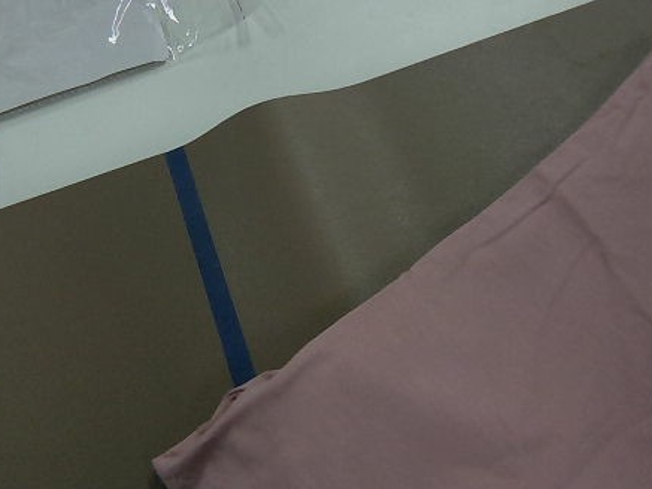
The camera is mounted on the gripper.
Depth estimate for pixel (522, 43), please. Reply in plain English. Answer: About 35.3 centimetres.
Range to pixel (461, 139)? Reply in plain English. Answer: About 33.1 centimetres.
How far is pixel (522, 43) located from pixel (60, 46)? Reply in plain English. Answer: Best guess: 35.4 centimetres.
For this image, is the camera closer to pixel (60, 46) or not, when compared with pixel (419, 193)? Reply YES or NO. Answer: NO
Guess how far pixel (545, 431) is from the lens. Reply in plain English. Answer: About 26.9 centimetres.
